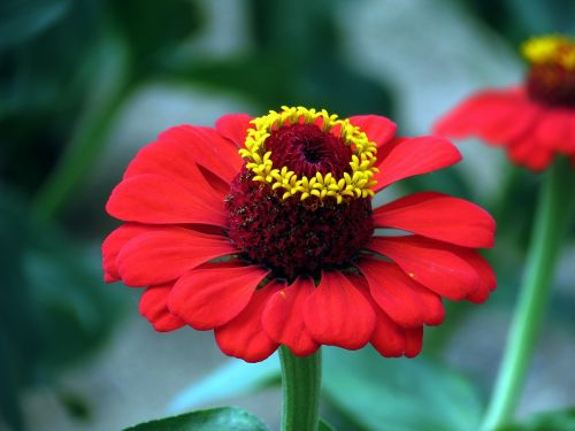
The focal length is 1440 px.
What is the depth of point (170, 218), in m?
0.235
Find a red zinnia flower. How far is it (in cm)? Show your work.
Position in the image: (296, 235)
Opposite edges: (109, 210), (489, 245)
Apparent size = √((489 − 109)² + (245 − 210)²) = 382 px
Real size ≈ 6.3 cm
Distance from the camera = focal length × real size ÷ apparent size = 1440 × 6.3 ÷ 382 = 23.7 cm
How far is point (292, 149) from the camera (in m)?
0.242
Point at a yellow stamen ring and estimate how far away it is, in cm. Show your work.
Position in the image: (319, 181)
Opposite edges: (245, 140), (376, 171)
Apparent size = √((376 − 245)² + (171 − 140)²) = 135 px
Real size ≈ 2.3 cm
Distance from the camera = focal length × real size ÷ apparent size = 1440 × 2.3 ÷ 135 = 24.5 cm
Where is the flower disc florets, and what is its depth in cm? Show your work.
Position in the image: (303, 192)
Opposite edges: (286, 277), (319, 112)
Apparent size = √((319 − 286)² + (277 − 112)²) = 168 px
Real size ≈ 2.8 cm
Distance from the camera = focal length × real size ÷ apparent size = 1440 × 2.8 ÷ 168 = 24.0 cm
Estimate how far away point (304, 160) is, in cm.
24.0
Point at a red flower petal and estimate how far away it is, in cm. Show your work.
Position in the image: (439, 218)
Opposite edges: (377, 208), (495, 228)
Apparent size = √((495 − 377)² + (228 − 208)²) = 120 px
Real size ≈ 2.0 cm
Distance from the camera = focal length × real size ÷ apparent size = 1440 × 2.0 ÷ 120 = 24.0 cm
